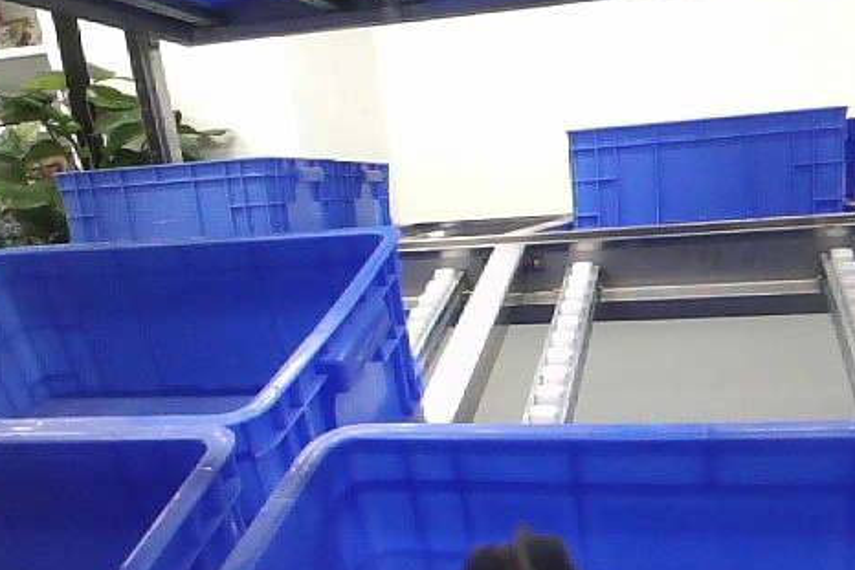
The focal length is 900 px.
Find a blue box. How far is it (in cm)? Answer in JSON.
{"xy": [257, 195], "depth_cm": 155.7}
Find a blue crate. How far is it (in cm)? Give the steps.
Location: (758, 164)
Opposite edges: (572, 180), (845, 159)
Apparent span = sqrt((845 - 572)^2 + (180 - 159)^2) = 274 px
True span: about 40.1 cm
Depth = focal length * true span / apparent span = 900 * 40.1 / 274 = 131.7 cm
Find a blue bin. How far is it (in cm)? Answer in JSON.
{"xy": [74, 539], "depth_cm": 57.0}
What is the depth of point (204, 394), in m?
0.892
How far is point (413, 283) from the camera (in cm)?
113.4
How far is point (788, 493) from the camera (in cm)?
45.0
